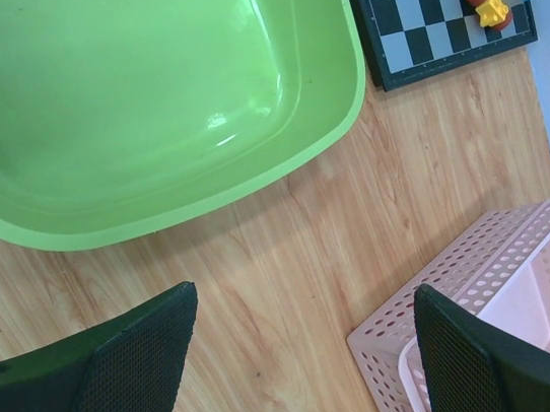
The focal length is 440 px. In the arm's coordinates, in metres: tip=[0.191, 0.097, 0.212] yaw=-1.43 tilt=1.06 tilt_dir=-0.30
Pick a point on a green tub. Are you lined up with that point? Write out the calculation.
Green tub: pixel (101, 111)
Going straight down, the gripper lands at: (141, 271)
Error right in the picture ≈ -0.029 m
Error up in the picture ≈ 0.110 m
Picture right, in the arm's axes = (cos(yaw), sin(yaw)) = (cos(-1.43), sin(-1.43)) = (0.140, -0.990)
Picture up, in the arm's axes = (-sin(yaw), cos(yaw)) = (0.990, 0.140)
Move = error right * picture right + error up * picture up = -0.029 * (0.140, -0.990) + 0.110 * (0.990, 0.140) = (0.105, 0.044) m
New position = tip + move = (0.191, 0.097) + (0.105, 0.044) = (0.296, 0.141) m
Distance to move = sqrt(0.105^2 + 0.044^2) = 0.114 m
Lined up (within 0.02 m)? 0.114 >= 0.02, so no
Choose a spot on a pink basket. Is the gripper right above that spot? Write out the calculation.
Pink basket: pixel (502, 270)
Going straight down, the gripper lands at: (141, 271)
Error right in the picture ≈ 0.282 m
Error up in the picture ≈ -0.003 m
Picture right, in the arm's axes = (cos(yaw), sin(yaw)) = (cos(-1.43), sin(-1.43)) = (0.140, -0.990)
Picture up, in the arm's axes = (-sin(yaw), cos(yaw)) = (0.990, 0.140)
Move = error right * picture right + error up * picture up = 0.282 * (0.140, -0.990) + (-0.003) * (0.990, 0.140) = (0.037, -0.280) m
New position = tip + move = (0.191, 0.097) + (0.037, -0.280) = (0.228, -0.183) m
Distance to move = sqrt(0.037^2 + (-0.280)^2) = 0.282 m
Lined up (within 0.02 m)? 0.282 >= 0.02, so no
